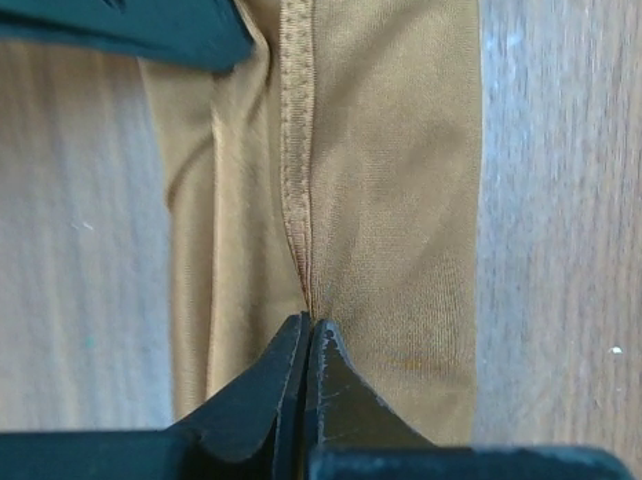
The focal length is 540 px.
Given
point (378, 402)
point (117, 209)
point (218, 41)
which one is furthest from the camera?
point (117, 209)

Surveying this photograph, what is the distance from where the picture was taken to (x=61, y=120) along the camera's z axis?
0.16 meters

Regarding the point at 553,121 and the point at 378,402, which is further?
the point at 553,121

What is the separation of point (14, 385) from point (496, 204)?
160 millimetres

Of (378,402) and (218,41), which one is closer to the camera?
(378,402)

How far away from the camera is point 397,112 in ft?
0.49

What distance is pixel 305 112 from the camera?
0.487ft

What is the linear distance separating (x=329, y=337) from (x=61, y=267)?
9.2 cm

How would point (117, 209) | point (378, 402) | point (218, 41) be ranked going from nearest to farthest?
point (378, 402), point (218, 41), point (117, 209)

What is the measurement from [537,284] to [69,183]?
0.478 feet

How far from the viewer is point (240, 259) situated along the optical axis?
155 millimetres

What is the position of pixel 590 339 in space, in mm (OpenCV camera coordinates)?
(85, 31, 164)

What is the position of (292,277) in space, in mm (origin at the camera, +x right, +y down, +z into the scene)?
(-8, 11, 157)

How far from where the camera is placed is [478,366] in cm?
16.6

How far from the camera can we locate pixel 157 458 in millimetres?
33

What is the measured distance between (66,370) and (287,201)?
8.9cm

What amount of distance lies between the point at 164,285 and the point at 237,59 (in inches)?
2.77

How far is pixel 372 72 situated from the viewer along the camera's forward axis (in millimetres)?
148

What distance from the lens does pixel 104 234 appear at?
16.5 centimetres

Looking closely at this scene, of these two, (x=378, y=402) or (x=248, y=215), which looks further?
(x=248, y=215)

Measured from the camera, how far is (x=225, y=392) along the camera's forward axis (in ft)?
0.30

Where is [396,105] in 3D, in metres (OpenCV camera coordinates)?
(0.021, -0.038, 0.149)
